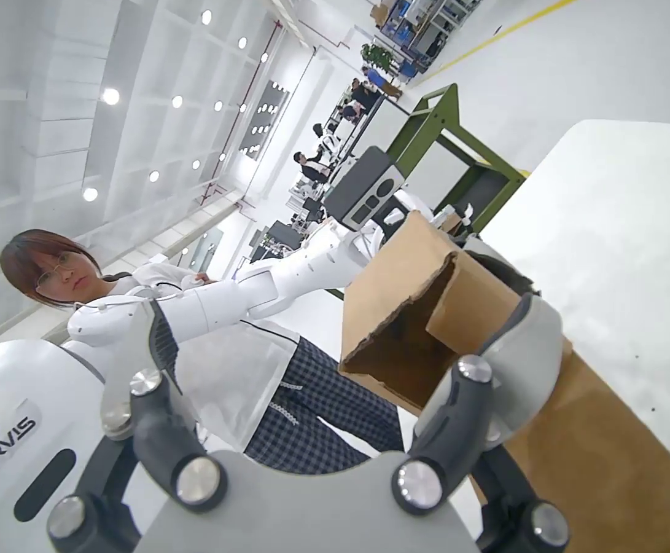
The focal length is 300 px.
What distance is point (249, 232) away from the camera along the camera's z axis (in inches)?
234.71

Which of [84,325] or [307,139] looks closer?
[84,325]

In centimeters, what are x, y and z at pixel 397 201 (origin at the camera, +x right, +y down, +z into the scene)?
(6.5, -8.0, 31.3)

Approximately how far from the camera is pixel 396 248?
0.181 metres

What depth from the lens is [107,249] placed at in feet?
14.924

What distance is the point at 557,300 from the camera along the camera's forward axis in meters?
0.374

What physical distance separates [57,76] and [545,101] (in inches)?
172.99

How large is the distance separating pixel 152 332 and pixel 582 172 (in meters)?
0.569

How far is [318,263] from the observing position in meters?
0.467

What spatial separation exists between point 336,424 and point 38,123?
432.9 cm

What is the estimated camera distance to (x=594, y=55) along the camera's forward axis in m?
1.261

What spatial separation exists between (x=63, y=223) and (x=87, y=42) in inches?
89.59

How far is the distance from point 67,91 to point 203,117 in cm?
235.9

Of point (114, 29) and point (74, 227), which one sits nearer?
point (114, 29)

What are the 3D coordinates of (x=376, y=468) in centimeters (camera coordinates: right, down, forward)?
(0.9, 4.1, 6.1)

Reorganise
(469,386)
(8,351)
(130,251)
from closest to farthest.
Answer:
(469,386)
(8,351)
(130,251)

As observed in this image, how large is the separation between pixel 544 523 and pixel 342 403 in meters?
0.801

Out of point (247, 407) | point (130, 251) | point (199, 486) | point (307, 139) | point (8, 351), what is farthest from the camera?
point (307, 139)

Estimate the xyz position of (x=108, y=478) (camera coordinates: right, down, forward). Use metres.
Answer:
(-0.057, 0.051, 0.066)

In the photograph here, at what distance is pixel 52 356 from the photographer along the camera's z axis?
0.327m

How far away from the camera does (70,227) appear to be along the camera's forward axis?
12.480 ft

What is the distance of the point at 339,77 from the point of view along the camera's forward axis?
5484 mm

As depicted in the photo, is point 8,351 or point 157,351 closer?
point 157,351
